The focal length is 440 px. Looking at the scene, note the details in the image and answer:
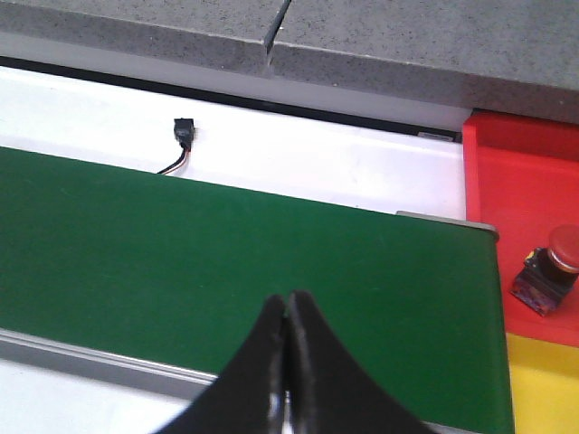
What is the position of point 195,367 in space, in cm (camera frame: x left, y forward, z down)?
(5.6, 27.8, 10.0)

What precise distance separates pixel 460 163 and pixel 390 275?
0.220 m

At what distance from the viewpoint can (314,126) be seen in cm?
51.6

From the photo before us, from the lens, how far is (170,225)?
341 millimetres

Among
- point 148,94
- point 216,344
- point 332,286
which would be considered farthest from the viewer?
point 148,94

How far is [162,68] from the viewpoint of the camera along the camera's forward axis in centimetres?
52.3

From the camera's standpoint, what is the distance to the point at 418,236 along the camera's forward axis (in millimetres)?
340

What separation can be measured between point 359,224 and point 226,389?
0.282 metres

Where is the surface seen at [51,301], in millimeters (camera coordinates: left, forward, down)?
(158, 301, 63)

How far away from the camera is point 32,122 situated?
0.512 m

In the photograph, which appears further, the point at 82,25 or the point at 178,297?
the point at 82,25

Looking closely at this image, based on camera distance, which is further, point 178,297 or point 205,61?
point 205,61

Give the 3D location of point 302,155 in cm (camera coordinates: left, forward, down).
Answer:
(-1.7, 48.7, -5.7)

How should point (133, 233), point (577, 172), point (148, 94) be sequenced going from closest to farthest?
point (133, 233), point (577, 172), point (148, 94)

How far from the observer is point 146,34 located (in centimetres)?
47.5

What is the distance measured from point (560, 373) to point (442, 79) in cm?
27.5

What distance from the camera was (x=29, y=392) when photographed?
0.330m

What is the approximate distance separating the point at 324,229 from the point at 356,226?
2.5 cm

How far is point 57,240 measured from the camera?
330 mm

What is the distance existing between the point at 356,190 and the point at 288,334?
37.4 centimetres

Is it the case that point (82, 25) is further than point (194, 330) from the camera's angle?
Yes

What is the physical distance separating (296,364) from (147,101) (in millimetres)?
507

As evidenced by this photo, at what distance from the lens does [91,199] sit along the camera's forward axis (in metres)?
0.354
